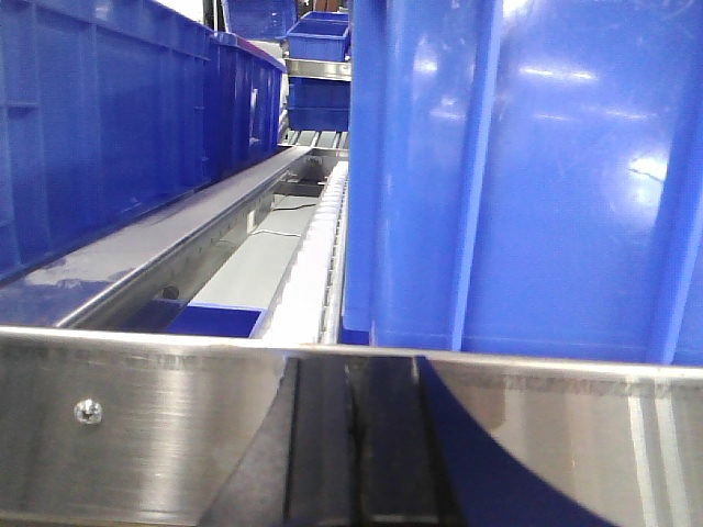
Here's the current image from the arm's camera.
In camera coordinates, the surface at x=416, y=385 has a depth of 9.9 cm.
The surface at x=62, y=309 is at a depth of 23.2 cm.
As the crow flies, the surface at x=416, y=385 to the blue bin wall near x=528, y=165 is 10.8 cm.
